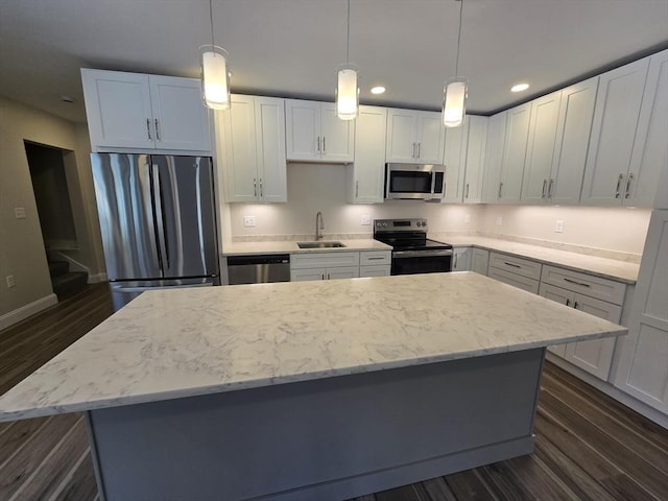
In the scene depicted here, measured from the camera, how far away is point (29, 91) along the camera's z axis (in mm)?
3104

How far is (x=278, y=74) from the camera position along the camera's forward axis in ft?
8.50

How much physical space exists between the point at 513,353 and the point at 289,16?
2.32 metres

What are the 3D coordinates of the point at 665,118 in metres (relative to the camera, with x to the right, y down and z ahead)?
(2.33, -0.93, 2.01)

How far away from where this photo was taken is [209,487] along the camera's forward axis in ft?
3.94

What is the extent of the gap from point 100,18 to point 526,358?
3186 millimetres

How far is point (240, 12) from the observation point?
1.73 meters

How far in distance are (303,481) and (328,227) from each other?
109 inches

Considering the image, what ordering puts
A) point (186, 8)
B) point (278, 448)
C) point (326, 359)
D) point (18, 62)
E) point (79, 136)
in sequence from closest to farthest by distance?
point (326, 359)
point (278, 448)
point (186, 8)
point (18, 62)
point (79, 136)

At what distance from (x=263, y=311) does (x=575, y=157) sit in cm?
306

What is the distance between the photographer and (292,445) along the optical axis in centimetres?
127

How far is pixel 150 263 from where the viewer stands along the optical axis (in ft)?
8.58

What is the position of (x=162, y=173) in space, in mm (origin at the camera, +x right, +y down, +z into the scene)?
(-1513, -676, 2518)

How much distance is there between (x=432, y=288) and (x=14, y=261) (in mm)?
4718

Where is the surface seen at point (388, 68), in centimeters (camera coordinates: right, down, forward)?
(47, -156, 245)

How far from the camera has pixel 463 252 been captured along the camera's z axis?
354 cm

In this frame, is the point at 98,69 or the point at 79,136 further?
the point at 79,136

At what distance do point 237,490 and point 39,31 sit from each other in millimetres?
3054

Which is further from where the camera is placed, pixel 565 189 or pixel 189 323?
pixel 565 189

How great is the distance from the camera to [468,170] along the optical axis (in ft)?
12.0

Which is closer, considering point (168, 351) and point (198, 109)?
point (168, 351)

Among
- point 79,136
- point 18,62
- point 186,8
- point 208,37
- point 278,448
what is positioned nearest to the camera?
point 278,448

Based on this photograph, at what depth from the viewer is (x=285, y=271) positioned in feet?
9.93
